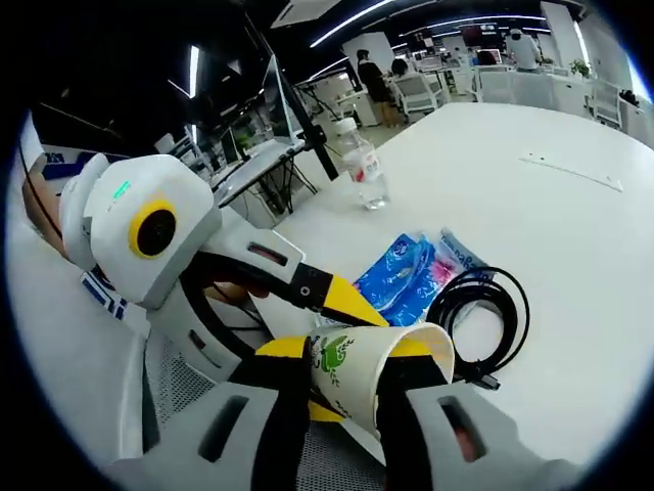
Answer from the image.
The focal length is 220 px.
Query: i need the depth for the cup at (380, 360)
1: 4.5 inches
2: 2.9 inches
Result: 2
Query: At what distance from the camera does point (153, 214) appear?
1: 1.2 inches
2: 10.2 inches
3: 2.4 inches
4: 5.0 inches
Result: 3
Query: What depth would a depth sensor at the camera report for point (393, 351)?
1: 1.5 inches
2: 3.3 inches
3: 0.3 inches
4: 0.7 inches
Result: 2
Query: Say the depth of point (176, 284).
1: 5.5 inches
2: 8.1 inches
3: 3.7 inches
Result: 3
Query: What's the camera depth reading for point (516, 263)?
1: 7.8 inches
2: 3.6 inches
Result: 1
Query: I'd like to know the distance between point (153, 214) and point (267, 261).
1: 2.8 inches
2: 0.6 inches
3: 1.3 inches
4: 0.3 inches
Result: 1
